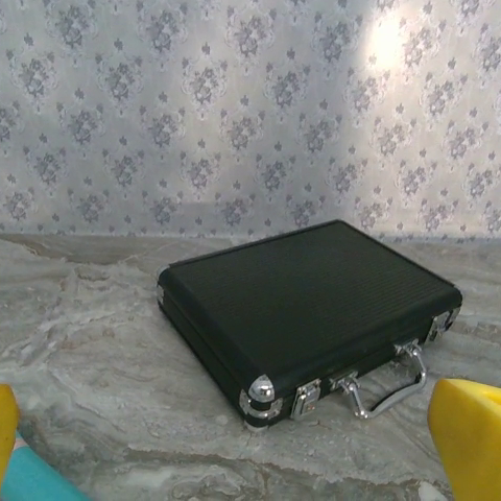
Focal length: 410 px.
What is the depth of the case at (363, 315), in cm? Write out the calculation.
Actual size ≈ 30.3 cm
Edge pixels: (198, 360), (460, 290)
Size in pixels = sqrt((460 - 198)^2 + (360 - 290)^2) = 271 px
Distance from the camera = focal length * actual size / size in pixels = 410 * 30.3 / 271 = 45.8 cm
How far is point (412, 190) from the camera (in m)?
0.67
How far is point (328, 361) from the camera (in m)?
0.36
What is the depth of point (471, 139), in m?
0.63
